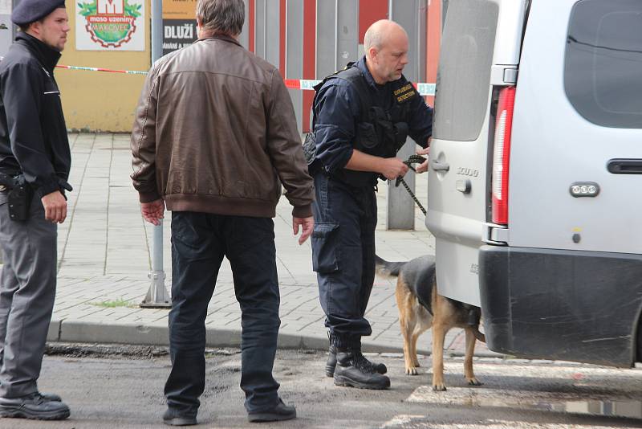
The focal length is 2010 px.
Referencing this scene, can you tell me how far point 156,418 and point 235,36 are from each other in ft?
5.81

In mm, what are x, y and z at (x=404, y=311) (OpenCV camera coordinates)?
(467, 544, 11320)

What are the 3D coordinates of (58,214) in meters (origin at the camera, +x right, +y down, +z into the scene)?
(-1.15, 0.00, 8.79)

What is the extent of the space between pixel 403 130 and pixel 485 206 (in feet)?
7.53

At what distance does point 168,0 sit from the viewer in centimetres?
4075

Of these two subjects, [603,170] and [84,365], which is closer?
[603,170]

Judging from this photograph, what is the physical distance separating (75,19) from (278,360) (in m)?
31.1

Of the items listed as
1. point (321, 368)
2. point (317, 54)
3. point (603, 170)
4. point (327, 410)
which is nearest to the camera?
point (603, 170)

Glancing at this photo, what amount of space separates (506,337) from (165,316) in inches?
208

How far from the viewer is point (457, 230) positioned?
9000 millimetres

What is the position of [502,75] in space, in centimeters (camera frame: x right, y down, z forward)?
(74, -57, 820)

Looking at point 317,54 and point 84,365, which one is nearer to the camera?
point 84,365

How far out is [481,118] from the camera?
8.55 metres

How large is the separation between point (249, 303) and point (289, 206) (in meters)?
16.8

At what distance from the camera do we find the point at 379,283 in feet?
53.7

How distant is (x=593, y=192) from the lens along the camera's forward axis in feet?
25.8

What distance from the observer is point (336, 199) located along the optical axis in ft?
34.7

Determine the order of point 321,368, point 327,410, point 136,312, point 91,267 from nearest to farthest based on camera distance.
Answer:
point 327,410, point 321,368, point 136,312, point 91,267

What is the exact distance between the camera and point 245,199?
8625 mm

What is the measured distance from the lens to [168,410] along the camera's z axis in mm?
8883

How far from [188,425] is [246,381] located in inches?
13.2

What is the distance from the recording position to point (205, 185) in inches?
336
